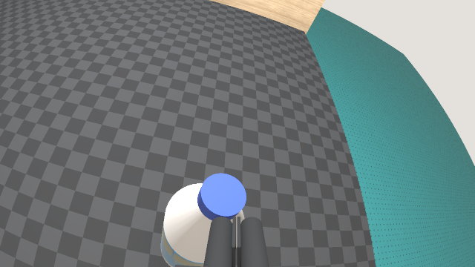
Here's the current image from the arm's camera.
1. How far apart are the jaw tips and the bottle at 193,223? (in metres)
0.038 m.
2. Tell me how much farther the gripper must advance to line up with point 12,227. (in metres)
0.052 m.
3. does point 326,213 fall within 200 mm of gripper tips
No.
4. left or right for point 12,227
Left.
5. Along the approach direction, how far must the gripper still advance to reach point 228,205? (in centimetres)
1.0 cm.
